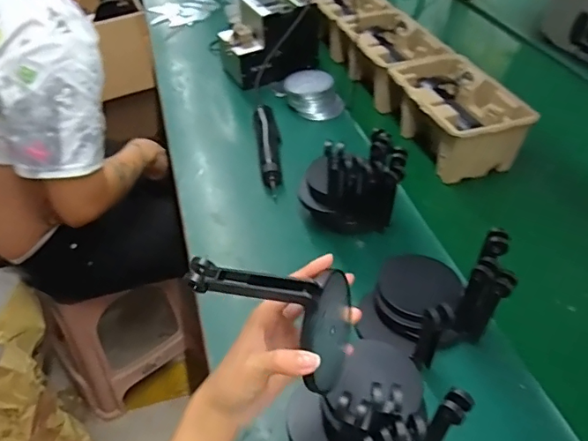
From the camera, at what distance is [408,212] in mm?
760

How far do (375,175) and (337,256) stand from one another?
0.462 feet

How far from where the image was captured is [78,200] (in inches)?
29.41

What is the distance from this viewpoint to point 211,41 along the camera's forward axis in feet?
3.875

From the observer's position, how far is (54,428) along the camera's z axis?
0.875 metres

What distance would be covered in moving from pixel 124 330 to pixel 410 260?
3.422ft

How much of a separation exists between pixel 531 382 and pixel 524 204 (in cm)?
58.5

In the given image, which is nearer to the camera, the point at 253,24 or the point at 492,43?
the point at 253,24

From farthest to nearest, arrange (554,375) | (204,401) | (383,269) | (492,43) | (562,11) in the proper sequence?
(492,43), (562,11), (554,375), (383,269), (204,401)

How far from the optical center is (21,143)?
2.174 ft

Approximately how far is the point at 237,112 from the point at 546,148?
65.1 cm

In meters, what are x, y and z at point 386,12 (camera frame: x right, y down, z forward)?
(0.191, -0.431, 1.037)

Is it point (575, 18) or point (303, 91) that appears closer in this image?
point (303, 91)

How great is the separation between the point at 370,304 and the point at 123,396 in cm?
88.3

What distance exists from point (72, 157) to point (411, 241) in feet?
1.643

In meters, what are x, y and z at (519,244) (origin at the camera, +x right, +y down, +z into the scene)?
(0.454, 0.049, 1.023)

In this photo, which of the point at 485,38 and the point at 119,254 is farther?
the point at 485,38

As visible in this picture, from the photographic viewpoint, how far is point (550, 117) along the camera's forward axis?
1078mm

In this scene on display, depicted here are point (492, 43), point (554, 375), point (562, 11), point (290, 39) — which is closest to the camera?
point (554, 375)

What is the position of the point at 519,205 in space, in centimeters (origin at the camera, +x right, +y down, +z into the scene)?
(47.1, -3.1, 106.0)

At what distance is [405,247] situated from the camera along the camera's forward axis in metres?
0.709

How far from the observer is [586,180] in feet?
3.169

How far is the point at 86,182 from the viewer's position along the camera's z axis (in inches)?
29.37
